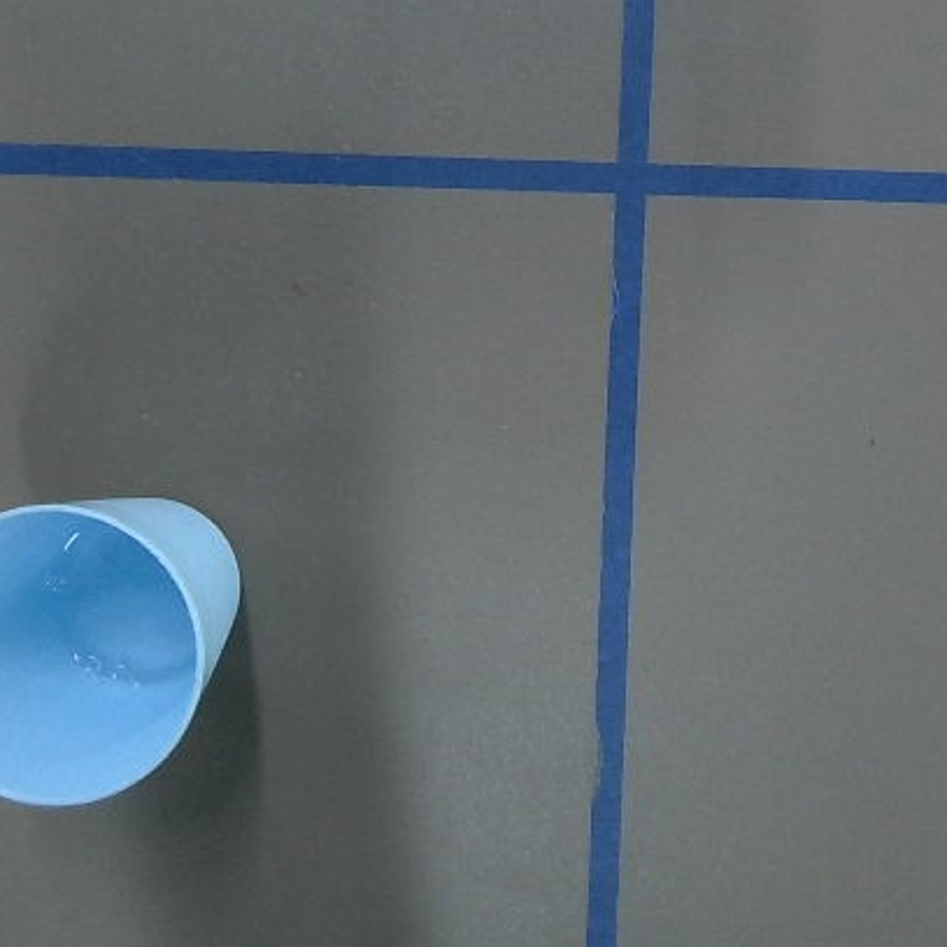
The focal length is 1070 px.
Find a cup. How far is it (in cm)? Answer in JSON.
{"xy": [66, 631], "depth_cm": 33.8}
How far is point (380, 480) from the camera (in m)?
0.351
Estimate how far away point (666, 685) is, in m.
0.355
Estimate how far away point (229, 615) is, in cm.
32.4
